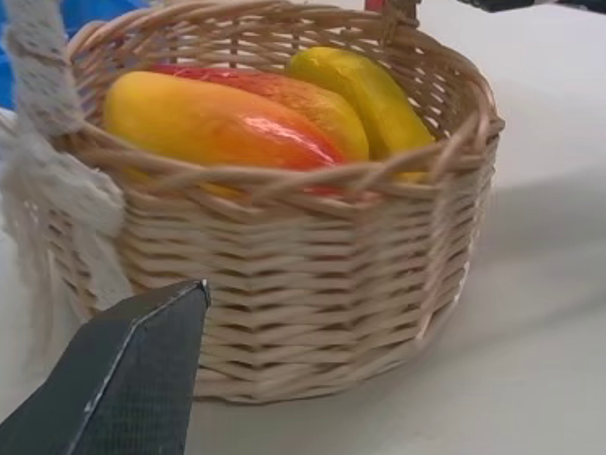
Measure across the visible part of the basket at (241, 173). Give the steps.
Real size ≈ 16.8 cm
Endpoints: (18, 89), (468, 259)
Size in pixels = √((468 − 18)² + (259 − 89)²) = 481 px
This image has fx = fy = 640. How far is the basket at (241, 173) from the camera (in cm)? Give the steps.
Distance from the camera = focal length × real size / size in pixels = 640 × 16.8 / 481 = 22.4 cm
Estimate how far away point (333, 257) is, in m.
0.208
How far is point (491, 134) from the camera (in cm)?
24.7
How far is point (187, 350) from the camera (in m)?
0.092
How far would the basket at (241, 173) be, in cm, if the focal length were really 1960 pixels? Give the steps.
Distance from the camera = focal length × real size / size in pixels = 1960 × 16.8 / 481 = 68.5 cm
